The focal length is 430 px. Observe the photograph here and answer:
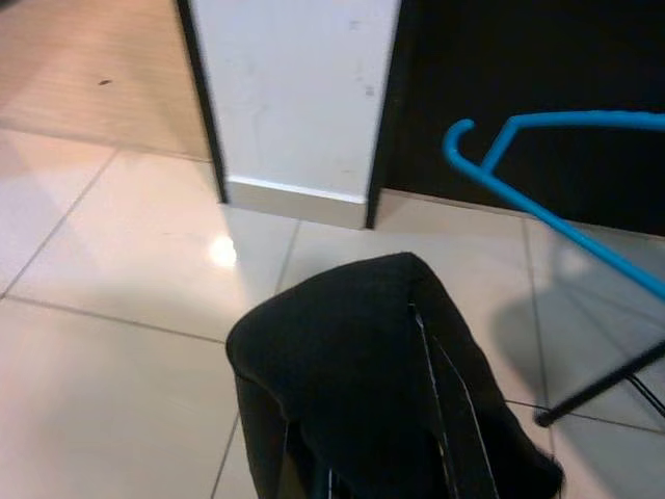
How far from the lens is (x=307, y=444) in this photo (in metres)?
0.07

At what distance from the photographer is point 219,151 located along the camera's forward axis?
94.2cm

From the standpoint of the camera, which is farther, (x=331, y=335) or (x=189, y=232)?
(x=189, y=232)

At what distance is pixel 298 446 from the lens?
71 millimetres

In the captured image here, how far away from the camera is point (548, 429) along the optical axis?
0.81 meters

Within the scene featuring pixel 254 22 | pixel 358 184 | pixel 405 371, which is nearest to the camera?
pixel 405 371

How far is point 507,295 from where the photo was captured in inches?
37.61

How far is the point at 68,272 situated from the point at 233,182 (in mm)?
407

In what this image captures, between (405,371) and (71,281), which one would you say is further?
(71,281)

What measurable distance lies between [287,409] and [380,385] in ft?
0.06

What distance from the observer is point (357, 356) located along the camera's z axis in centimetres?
7.9

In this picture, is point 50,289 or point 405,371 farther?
point 50,289

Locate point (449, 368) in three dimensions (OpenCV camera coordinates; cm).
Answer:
(2.0, 2.2, 7.6)

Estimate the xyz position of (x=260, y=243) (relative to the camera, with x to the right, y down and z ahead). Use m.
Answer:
(-0.175, -0.009, 0.986)

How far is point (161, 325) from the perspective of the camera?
856mm

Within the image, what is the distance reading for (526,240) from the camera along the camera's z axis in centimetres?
105.5

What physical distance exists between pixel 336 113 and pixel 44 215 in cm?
73.7

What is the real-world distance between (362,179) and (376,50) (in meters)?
0.30

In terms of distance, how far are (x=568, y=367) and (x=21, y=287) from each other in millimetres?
1158

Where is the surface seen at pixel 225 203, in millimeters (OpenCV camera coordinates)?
(-273, -111, 1055)

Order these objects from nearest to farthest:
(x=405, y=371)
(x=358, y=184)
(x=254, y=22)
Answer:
(x=405, y=371), (x=254, y=22), (x=358, y=184)

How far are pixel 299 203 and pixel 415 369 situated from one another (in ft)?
3.16

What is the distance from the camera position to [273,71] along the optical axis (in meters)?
0.76
